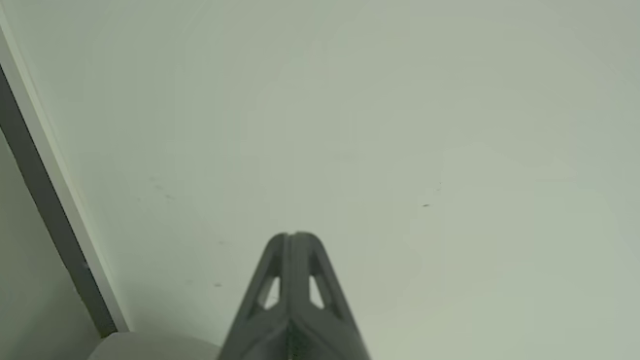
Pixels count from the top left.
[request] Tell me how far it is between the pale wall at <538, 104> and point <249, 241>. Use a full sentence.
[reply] The straight-line distance between the pale wall at <538, 104> and point <249, 241> is 442 millimetres.
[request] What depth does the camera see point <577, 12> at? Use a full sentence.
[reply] Looking through the camera, point <577, 12> is about 581 millimetres away.
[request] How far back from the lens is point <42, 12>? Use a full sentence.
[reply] The camera's distance to point <42, 12> comes out to 584 millimetres.
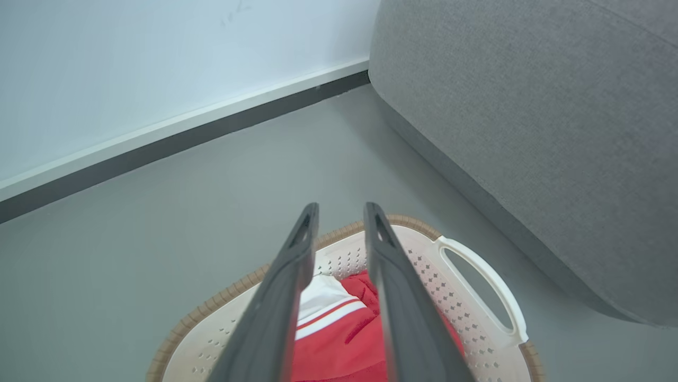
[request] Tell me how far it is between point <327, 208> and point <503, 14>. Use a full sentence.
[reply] The straight-line distance between point <327, 208> and point <503, 14> is 352 millimetres.
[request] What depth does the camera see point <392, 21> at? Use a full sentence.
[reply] Looking through the camera, point <392, 21> is about 357 millimetres away.
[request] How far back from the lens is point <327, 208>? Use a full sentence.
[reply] The camera's distance to point <327, 208> comes out to 468 millimetres.
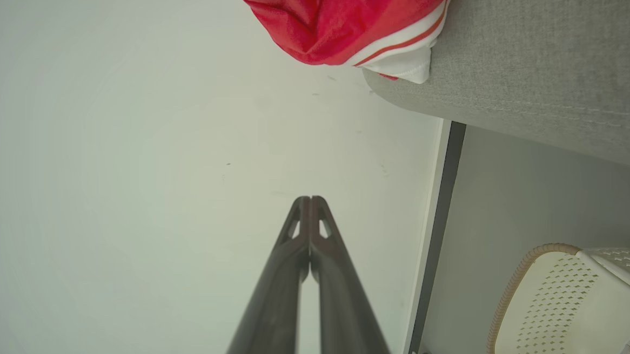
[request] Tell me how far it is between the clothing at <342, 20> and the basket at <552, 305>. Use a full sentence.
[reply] The straight-line distance between the clothing at <342, 20> and the basket at <552, 305> is 525 millimetres.
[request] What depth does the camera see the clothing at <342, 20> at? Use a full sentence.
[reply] Looking through the camera, the clothing at <342, 20> is about 215 millimetres away.
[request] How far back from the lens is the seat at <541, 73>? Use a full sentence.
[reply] The camera's distance to the seat at <541, 73> comes out to 141 millimetres.
